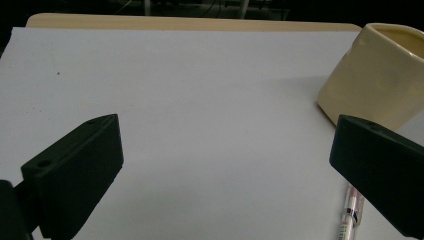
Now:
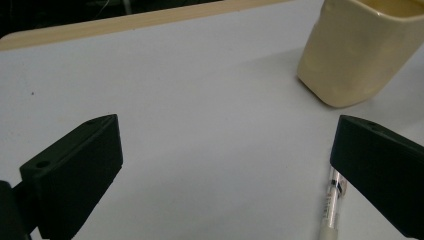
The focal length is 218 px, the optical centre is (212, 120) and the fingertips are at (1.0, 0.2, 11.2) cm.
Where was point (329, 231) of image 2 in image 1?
out of view
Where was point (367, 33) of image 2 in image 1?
[397, 71]
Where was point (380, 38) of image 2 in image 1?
[409, 78]
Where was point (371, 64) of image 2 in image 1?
[396, 101]
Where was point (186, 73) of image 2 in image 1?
[210, 81]
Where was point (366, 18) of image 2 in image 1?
[399, 57]
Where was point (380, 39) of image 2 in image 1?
[409, 79]
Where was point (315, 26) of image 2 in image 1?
[344, 57]
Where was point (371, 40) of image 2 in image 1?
[400, 78]
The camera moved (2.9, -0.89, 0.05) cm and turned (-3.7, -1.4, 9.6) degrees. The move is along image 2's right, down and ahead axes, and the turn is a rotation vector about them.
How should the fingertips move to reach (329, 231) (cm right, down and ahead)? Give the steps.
Match in image 1: out of view, so can't triangulate
Depth by eye ≈ 17.1 cm
Right of the camera ≈ 9.3 cm
Down from the camera ≈ 8.9 cm
Offset = (right, down, depth) - fingertips = (9.3, 8.9, 17.1) - (1.0, 0.2, 11.2) = (8.3, 8.7, 5.9) cm
Between the fingers? no
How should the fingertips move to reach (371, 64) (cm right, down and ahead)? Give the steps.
Match in image 1: (396, 101)
Lens distortion: small
Without the rotation = (396, 101) rotated by (3.7, 1.4, -9.6) degrees = (401, 54)
Parallax in x = 401 - 371 = 30 px
Pixels from centre = 401 - 212 = 189 px
Depth = (focal length × move right - pixels from centre × move ahead) / parallax = (218 × 2.9 - 189 × 0.05) / 30 = (632.2 - 9.45) / 30 = 622.75 / 30 = 20.8 cm
Right of the camera ≈ 15.4 cm
Down from the camera ≈ -5.4 cm
Offset = (right, down, depth) - fingertips = (15.4, -5.4, 20.8) - (1.0, 0.2, 11.2) = (14.4, -5.6, 9.6) cm
Between the fingers? no
